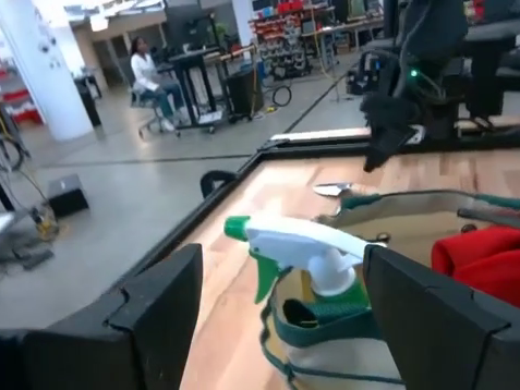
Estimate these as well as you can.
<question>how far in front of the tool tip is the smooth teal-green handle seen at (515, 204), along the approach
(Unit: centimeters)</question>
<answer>10.8</answer>
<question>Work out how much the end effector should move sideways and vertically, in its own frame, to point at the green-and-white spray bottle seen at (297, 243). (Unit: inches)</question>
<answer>0.6 right, 1.5 down</answer>
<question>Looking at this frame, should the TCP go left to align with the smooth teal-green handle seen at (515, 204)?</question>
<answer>No.</answer>
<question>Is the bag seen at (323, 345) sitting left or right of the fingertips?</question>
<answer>right</answer>
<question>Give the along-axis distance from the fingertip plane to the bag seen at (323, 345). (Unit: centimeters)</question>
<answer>5.2</answer>
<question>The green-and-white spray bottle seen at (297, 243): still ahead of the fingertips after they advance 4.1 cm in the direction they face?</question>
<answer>Yes.</answer>
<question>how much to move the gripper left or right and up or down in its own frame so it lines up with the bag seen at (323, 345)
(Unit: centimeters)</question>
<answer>2.7 right, 8.3 down</answer>
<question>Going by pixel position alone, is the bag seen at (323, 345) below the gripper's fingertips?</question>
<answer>Yes.</answer>
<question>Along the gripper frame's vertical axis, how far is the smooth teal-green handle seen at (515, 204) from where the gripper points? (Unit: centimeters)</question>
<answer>2.4 down</answer>
